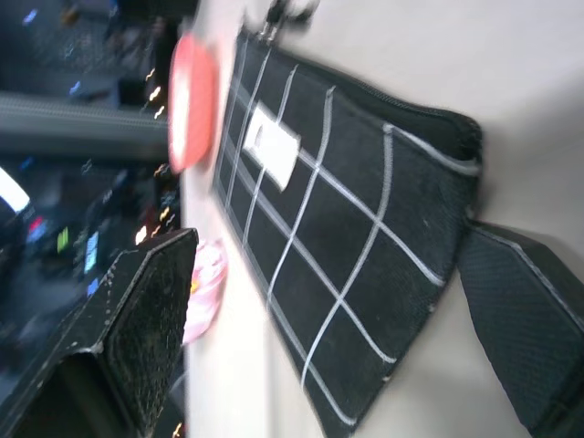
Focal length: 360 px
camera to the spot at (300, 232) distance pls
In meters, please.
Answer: about 0.168 m
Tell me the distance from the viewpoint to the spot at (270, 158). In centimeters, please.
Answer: about 19.6 cm
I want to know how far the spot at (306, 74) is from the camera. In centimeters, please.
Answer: about 15.4 cm
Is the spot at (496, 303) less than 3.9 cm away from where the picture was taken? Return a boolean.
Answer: false
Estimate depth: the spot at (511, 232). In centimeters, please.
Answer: about 7.7 cm
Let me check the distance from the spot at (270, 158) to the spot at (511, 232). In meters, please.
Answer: about 0.138 m
